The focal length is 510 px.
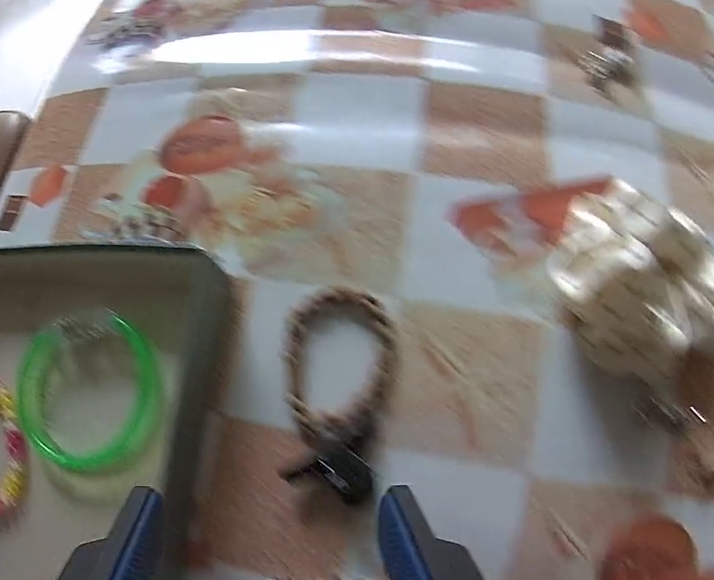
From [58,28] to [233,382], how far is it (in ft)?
5.29

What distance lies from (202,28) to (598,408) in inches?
12.51

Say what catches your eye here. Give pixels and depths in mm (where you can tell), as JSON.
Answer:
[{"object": "pink-and-yellow bead bracelet", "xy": [11, 445]}, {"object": "green bangle", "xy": [150, 379]}, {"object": "checkered tablecloth", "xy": [365, 139], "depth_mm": 252}, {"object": "black clasp", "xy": [343, 473], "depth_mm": 183}]

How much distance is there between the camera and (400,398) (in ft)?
0.68

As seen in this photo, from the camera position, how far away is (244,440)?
0.21 metres

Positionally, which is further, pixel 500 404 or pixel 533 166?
pixel 533 166

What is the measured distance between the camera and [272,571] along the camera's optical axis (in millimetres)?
185

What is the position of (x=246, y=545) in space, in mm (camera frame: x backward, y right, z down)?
(-190, -44, 107)

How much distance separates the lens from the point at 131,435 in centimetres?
19.6

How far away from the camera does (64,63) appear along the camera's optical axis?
12.34 inches

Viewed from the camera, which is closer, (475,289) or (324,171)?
(475,289)

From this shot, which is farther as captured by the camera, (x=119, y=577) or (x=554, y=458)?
(x=554, y=458)

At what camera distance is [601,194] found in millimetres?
230

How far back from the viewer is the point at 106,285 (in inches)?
9.09

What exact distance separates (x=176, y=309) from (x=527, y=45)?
24.6 cm

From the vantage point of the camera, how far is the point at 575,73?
25.6 cm

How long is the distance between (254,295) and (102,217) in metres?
0.11

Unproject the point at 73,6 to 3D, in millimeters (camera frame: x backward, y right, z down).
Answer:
(-1285, -848, -978)
